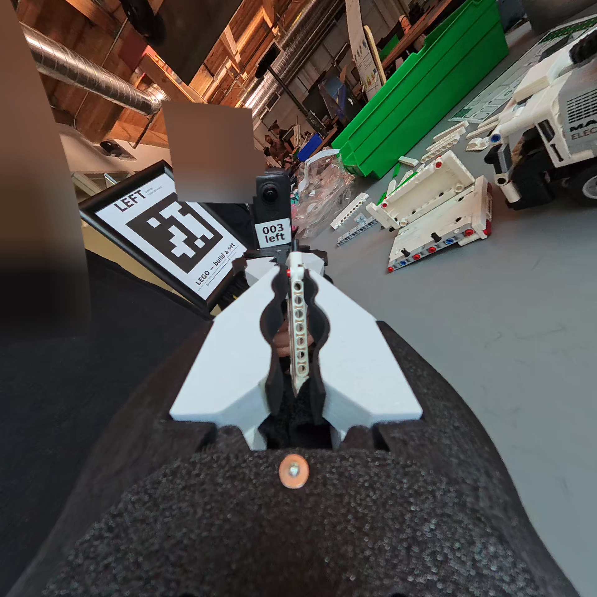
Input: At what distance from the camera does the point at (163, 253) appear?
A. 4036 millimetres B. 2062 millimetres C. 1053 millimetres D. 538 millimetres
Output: D
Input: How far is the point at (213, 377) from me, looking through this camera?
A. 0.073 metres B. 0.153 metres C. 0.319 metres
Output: A
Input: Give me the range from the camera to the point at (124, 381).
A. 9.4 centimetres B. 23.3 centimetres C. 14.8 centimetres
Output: B
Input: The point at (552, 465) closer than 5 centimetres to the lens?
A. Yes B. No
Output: B
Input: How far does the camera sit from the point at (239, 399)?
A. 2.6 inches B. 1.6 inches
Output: A
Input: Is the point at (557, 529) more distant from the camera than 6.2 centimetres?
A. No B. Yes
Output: B
